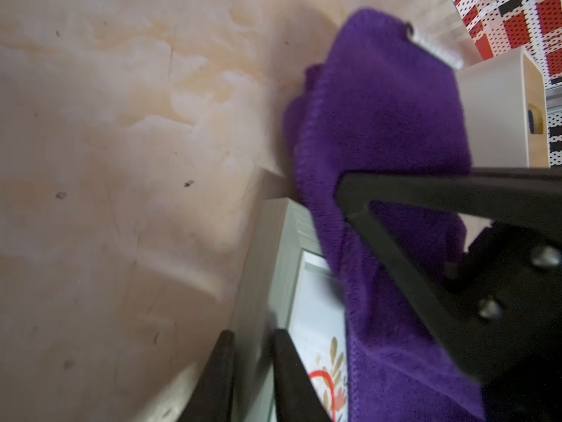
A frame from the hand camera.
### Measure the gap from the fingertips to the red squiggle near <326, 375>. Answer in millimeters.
67 millimeters

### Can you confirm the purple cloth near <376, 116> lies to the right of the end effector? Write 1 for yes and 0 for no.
1

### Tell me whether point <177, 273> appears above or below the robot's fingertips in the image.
above

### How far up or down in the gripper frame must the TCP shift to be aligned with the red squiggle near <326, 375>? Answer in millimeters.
down by 49 millimeters

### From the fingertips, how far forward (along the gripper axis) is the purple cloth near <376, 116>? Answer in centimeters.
4.1 centimeters

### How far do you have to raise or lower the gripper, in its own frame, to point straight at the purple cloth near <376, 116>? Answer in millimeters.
up by 76 millimeters

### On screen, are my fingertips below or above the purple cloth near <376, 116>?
below

